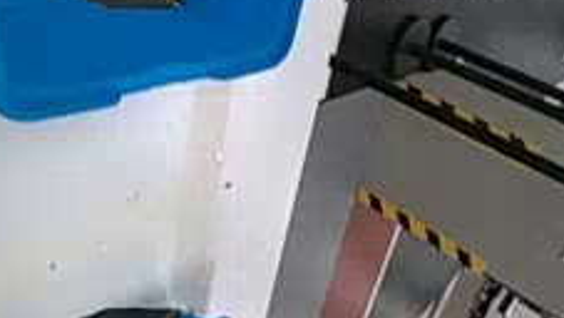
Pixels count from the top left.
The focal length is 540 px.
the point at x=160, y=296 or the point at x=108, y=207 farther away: the point at x=160, y=296
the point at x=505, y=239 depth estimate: 245 cm
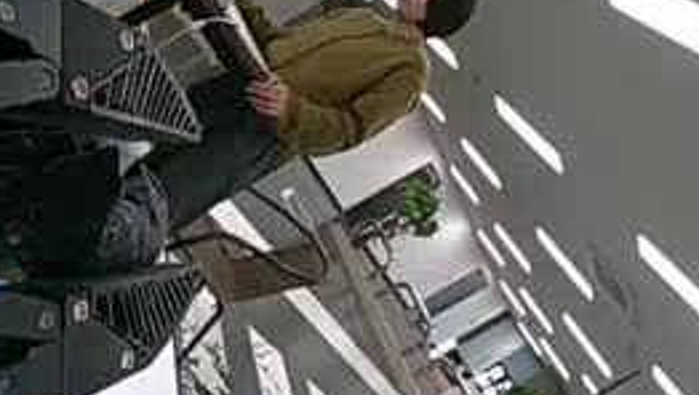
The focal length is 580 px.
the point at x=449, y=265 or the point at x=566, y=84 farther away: the point at x=449, y=265
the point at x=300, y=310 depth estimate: 474 cm
